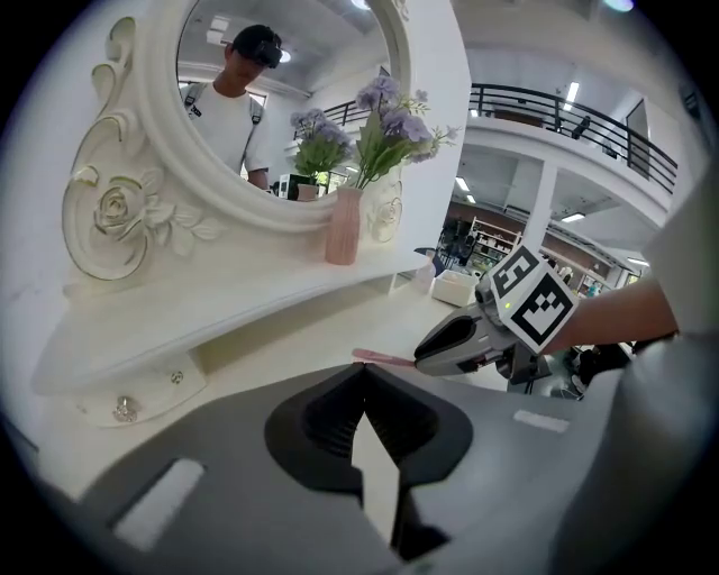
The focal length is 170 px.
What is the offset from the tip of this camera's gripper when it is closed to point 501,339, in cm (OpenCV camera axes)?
(13.9, 0.4, 3.4)

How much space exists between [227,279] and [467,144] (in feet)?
10.897

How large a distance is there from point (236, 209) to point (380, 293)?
337mm

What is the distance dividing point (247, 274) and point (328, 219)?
16.8 cm

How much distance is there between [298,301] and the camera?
0.641ft

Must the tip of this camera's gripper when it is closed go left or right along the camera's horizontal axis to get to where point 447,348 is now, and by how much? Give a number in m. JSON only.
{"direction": "right", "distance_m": 0.097}

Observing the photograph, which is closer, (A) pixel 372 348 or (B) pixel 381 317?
(A) pixel 372 348

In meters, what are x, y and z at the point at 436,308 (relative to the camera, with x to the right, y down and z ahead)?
(0.191, 0.060, 0.411)

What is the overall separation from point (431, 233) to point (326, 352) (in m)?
0.896

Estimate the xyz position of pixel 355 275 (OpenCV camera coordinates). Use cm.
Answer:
(-1.0, -1.6, 28.0)

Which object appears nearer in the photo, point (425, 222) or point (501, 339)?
point (501, 339)

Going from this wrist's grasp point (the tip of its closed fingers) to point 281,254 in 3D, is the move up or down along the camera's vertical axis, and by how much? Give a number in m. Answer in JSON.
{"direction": "up", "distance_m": 0.104}

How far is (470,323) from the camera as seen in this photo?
0.194 meters

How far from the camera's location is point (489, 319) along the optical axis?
0.170 m

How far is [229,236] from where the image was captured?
0.633 ft

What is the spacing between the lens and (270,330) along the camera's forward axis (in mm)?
241

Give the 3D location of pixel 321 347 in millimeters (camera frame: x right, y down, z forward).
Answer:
(-59, 93, 240)

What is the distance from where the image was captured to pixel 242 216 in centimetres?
19.4

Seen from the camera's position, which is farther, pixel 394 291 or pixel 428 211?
pixel 428 211

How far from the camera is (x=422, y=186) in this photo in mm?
587

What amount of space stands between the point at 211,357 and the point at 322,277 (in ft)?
0.629

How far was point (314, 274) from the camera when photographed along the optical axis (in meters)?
0.247

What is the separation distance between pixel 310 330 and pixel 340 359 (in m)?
0.072

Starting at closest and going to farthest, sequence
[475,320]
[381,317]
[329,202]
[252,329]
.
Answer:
[475,320] < [252,329] < [329,202] < [381,317]

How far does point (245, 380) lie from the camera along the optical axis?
6.45 inches

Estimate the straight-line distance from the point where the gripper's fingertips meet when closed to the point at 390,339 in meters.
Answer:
0.185

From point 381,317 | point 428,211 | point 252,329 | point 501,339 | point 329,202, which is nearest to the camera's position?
point 501,339
